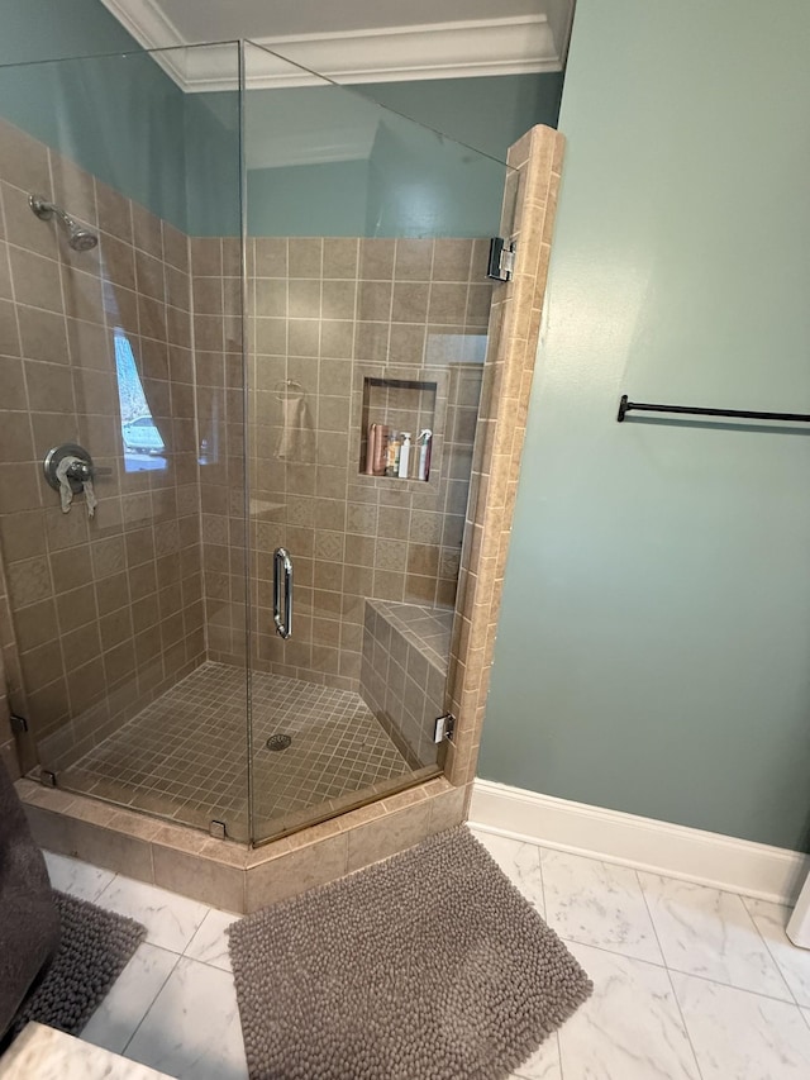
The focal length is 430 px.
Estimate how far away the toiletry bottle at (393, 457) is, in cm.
184.6
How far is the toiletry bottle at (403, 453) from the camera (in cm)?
183.6
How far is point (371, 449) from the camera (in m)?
1.855
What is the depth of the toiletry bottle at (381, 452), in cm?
184.7
